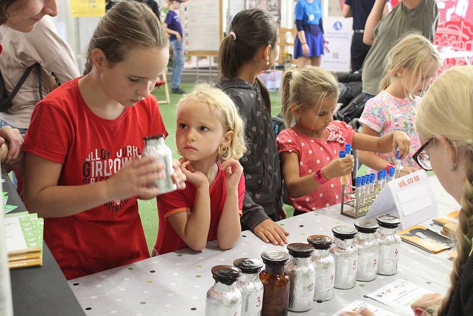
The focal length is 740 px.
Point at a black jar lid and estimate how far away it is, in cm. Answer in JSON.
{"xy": [248, 265], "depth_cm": 137.9}
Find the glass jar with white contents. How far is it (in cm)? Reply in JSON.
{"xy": [323, 267], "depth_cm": 154.7}
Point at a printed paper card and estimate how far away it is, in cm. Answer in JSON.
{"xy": [406, 199], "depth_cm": 200.6}
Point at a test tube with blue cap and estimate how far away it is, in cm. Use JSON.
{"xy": [340, 156], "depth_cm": 211.3}
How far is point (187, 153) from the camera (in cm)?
186.4
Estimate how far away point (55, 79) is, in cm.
265.5
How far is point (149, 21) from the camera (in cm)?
173.8
